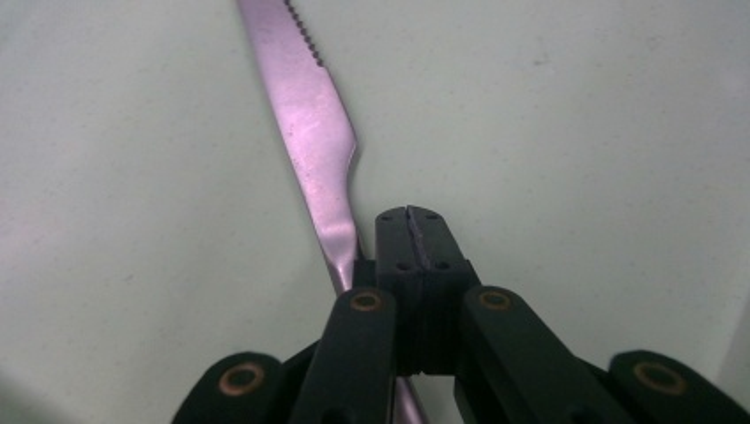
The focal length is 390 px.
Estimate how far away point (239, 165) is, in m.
0.121
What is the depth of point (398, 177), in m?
0.120
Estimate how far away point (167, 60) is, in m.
0.128
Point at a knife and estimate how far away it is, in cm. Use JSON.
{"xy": [315, 128], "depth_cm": 12.2}
